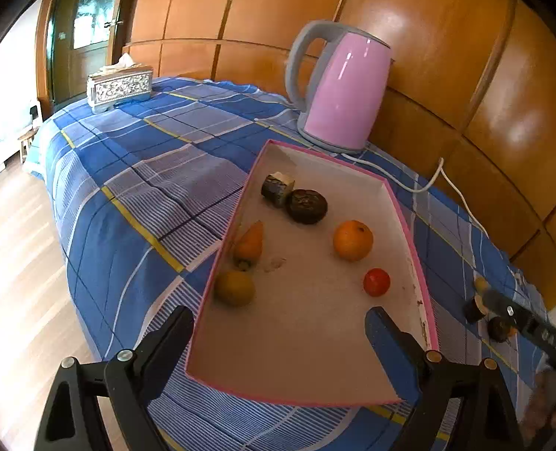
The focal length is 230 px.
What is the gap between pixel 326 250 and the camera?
0.715 feet

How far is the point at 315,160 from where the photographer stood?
0.313 metres

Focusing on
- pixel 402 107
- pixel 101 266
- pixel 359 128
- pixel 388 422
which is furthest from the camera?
pixel 402 107

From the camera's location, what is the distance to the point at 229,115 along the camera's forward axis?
42.4 centimetres

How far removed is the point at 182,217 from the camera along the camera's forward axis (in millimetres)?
204

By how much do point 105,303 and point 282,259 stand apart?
0.185 meters

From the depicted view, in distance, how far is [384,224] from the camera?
277mm

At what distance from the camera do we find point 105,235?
0.583 ft

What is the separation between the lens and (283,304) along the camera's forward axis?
6.58 inches

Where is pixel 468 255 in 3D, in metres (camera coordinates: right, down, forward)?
(0.359, 0.048, 0.316)

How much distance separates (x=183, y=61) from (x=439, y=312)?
1.050 m

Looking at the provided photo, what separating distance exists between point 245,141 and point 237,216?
206 millimetres

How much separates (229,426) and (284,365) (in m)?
0.068

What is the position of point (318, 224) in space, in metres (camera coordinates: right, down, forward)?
(0.043, -0.001, 0.242)

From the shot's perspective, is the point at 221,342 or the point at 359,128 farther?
the point at 359,128

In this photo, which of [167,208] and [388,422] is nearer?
[388,422]

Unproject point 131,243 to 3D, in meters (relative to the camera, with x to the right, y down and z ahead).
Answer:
(-0.132, 0.014, 0.174)

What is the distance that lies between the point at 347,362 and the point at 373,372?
25 millimetres

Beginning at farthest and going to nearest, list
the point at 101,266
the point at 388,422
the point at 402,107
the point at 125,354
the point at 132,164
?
the point at 402,107 > the point at 132,164 > the point at 101,266 > the point at 388,422 > the point at 125,354

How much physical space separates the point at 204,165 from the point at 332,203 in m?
0.170

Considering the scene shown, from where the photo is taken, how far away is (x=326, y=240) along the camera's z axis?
229 mm

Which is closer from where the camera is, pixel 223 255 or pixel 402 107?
pixel 223 255

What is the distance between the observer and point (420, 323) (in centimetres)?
16.4
